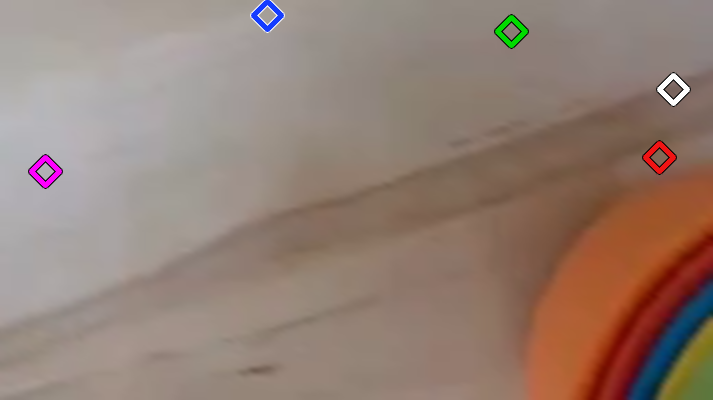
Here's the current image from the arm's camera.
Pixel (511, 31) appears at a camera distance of 158 mm.
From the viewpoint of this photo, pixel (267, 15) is 158 mm away.
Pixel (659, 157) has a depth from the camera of 160 mm.
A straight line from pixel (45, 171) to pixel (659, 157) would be 104 mm long.
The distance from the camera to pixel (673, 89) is 159 mm.
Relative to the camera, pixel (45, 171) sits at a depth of 161 mm.
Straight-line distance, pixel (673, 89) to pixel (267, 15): 71 mm.
